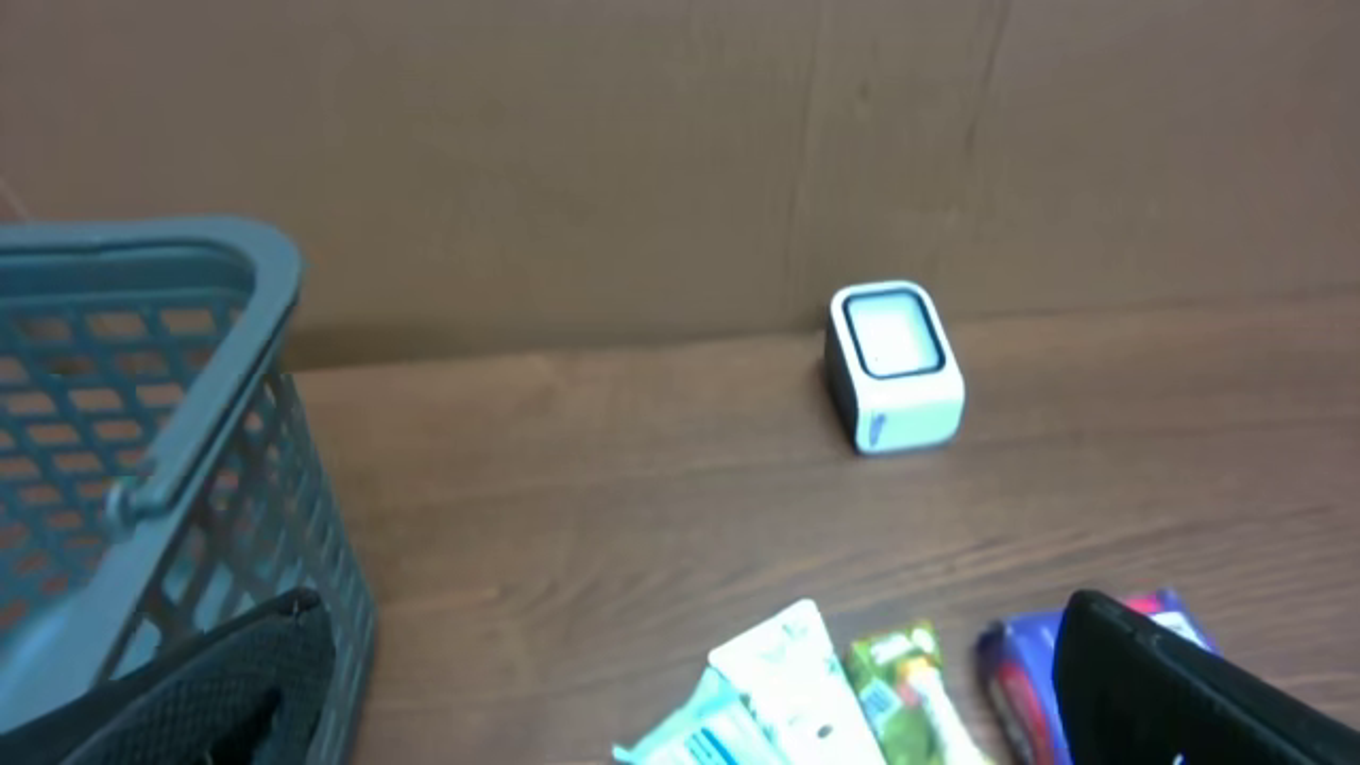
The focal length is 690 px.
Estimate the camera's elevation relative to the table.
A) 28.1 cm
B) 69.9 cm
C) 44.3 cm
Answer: C
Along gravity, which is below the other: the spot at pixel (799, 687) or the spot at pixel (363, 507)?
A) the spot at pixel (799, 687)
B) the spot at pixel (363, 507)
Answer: B
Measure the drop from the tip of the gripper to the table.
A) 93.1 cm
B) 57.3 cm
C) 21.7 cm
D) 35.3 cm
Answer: D
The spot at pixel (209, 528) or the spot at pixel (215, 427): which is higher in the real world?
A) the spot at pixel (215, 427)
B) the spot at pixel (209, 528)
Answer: A
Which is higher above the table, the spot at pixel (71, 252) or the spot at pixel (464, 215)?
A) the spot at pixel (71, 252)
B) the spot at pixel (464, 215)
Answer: A
